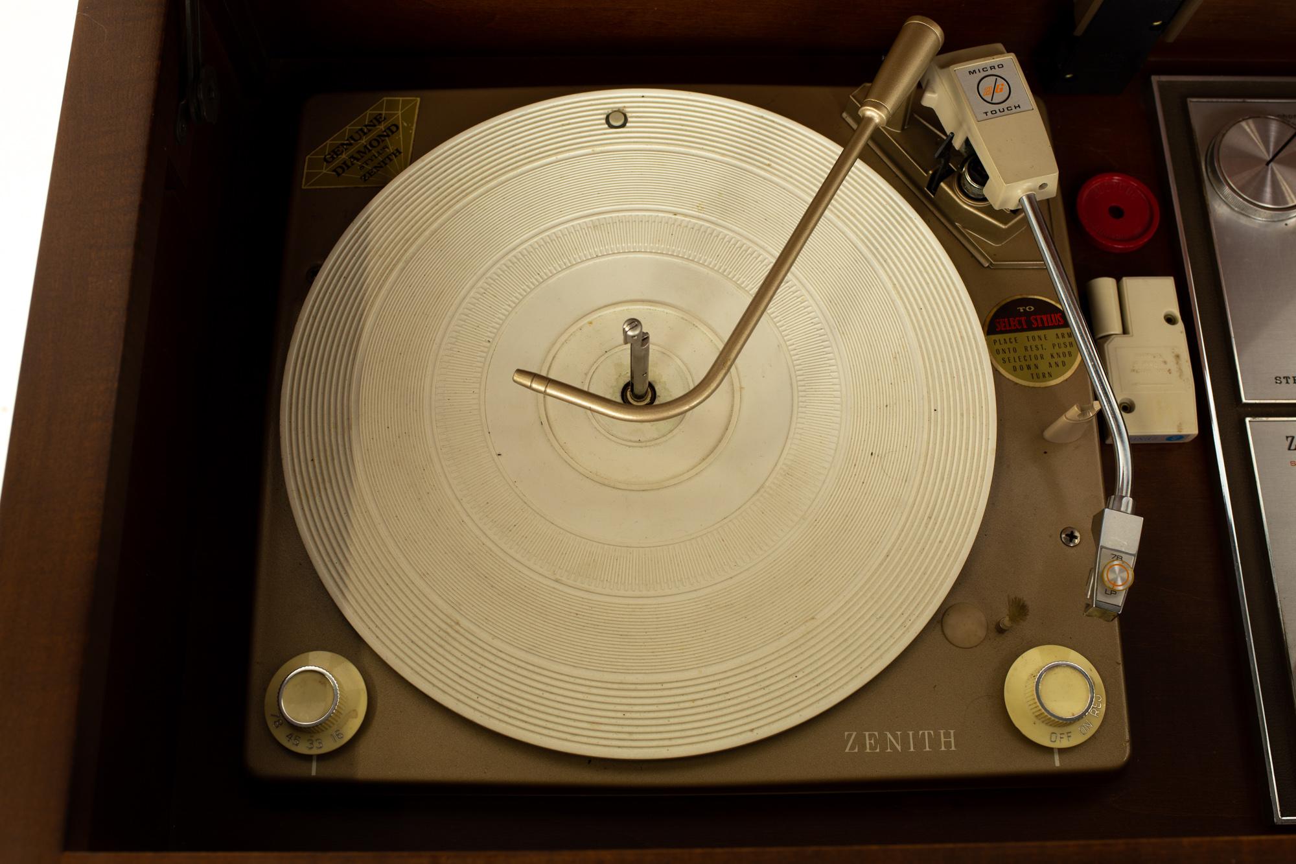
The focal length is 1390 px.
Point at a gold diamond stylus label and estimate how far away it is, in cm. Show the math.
Pixel: (365, 148)
Edges: (303, 188), (417, 111)
Apparent span = √((417 − 303)² + (188 − 111)²) = 138 px
Real span ≈ 5.8 cm
Distance = focal length × real span / apparent span = 1390 × 5.8 / 138 = 58.4 cm
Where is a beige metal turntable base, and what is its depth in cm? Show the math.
Pixel: (823, 748)
Edges: (266, 496), (1114, 625)
Apparent span = √((1114 − 266)² + (625 − 496)²) = 858 px
Real span ≈ 31.2 cm
Distance = focal length × real span / apparent span = 1390 × 31.2 / 858 = 50.5 cm
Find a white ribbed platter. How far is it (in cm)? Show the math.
Pixel: (623, 510)
Edges: (286, 396), (991, 463)
Apparent span = √((991 − 286)² + (463 − 396)²) = 708 px
Real span ≈ 26.9 cm
Distance = focal length × real span / apparent span = 1390 × 26.9 / 708 = 52.8 cm
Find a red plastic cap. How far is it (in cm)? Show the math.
Pixel: (1117, 212)
Edges: (1079, 187), (1152, 234)
Apparent span = √((1152 − 1079)² + (234 − 187)²) = 87 px
Real span ≈ 3.7 cm
Distance = focal length × real span / apparent span = 1390 × 3.7 / 87 = 59.1 cm
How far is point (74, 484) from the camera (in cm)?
44.2
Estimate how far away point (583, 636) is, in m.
0.495
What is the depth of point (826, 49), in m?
0.627
